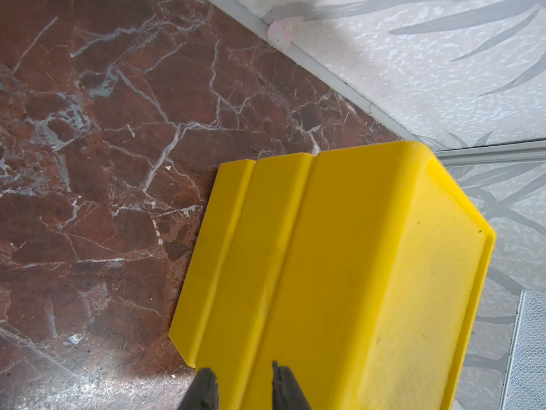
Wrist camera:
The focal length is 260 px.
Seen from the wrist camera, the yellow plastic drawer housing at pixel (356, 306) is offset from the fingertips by 59 mm to the right.
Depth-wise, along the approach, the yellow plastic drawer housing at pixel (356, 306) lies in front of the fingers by 45 mm.
